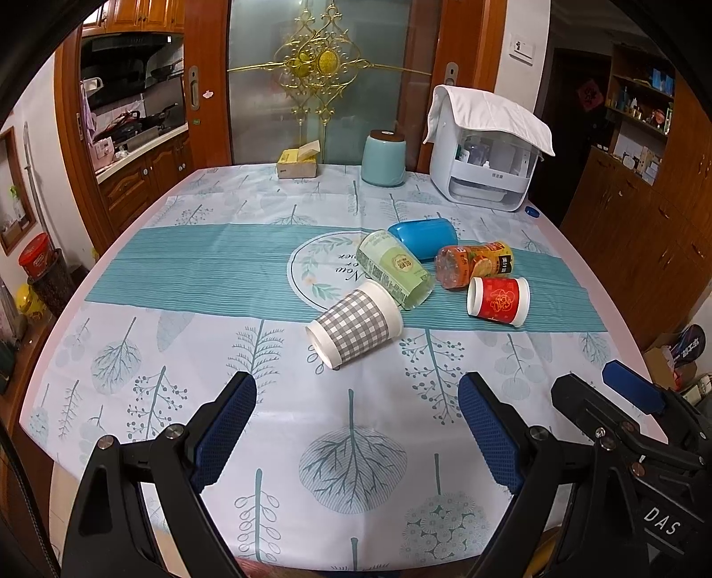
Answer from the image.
Seen from the camera, the point at (x=524, y=261) lies at a depth of 48.4 centimetres.
Looking through the camera, the point at (x=160, y=190) is about 133.4 centimetres away.
The range from the camera to the point at (x=233, y=236) is 45.3 centimetres.
